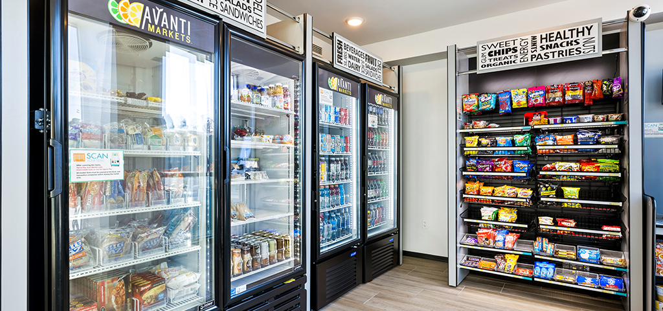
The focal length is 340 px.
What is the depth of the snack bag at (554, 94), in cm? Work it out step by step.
Edges: (554, 84), (554, 106)
Physical size ≈ 23.3 cm
Size in pixels = 106 - 84 = 22 px
Distance = focal length * physical size / size in pixels = 340 * 23.3 / 22 = 360.1 cm
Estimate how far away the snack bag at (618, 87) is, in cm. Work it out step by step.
Edges: (617, 76), (619, 98)
Physical size ≈ 20.2 cm
Size in pixels = sqrt((619 - 617)^2 + (98 - 76)^2) = 22 px
Distance = focal length * physical size / size in pixels = 340 * 20.2 / 22 = 312.2 cm
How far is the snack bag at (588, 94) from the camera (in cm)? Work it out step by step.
Edges: (588, 80), (588, 105)
Physical size ≈ 25.3 cm
Size in pixels = 105 - 80 = 25 px
Distance = focal length * physical size / size in pixels = 340 * 25.3 / 25 = 344.1 cm
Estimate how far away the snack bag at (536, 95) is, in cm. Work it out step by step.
Edges: (536, 86), (536, 106)
Physical size ≈ 22.4 cm
Size in pixels = 106 - 86 = 20 px
Distance = focal length * physical size / size in pixels = 340 * 22.4 / 20 = 380.8 cm
